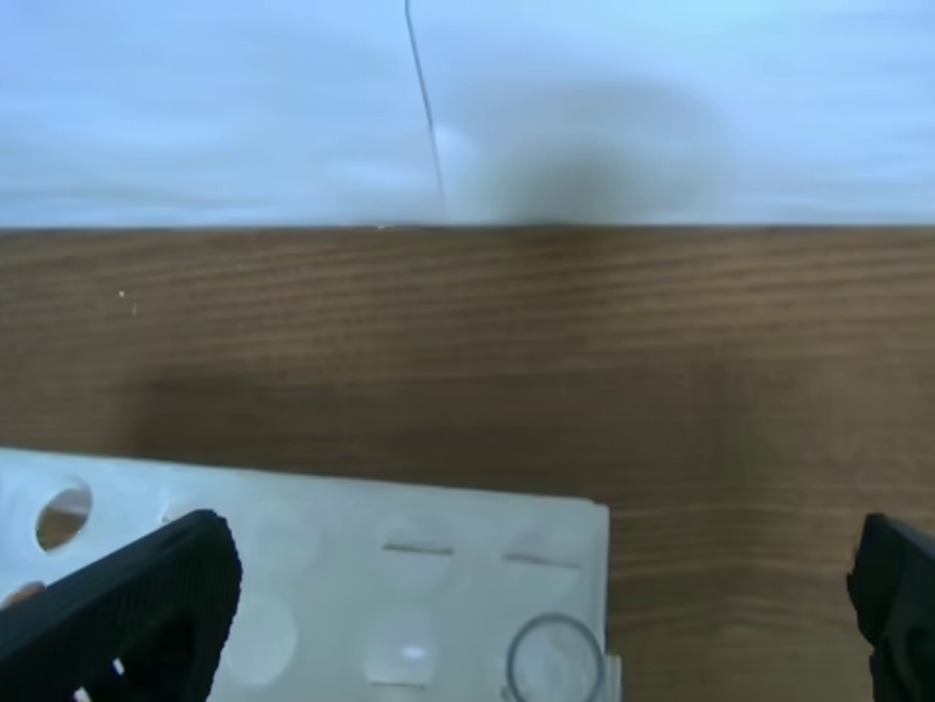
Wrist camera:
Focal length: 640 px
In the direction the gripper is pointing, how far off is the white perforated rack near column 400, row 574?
0.029 m
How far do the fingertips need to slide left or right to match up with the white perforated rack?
0.037 m to the left
